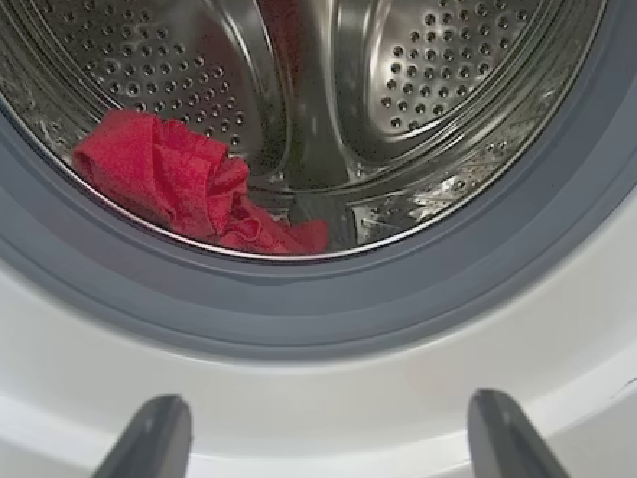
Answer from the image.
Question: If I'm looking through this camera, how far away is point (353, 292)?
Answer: 34.3 cm.

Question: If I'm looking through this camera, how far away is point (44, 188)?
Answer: 33.2 cm.

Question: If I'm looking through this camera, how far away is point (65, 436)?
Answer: 35.2 cm.

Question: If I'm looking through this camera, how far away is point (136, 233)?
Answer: 36.5 cm.

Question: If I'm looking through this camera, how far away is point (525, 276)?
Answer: 32.0 cm.

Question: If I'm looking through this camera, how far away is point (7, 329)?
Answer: 32.5 cm.

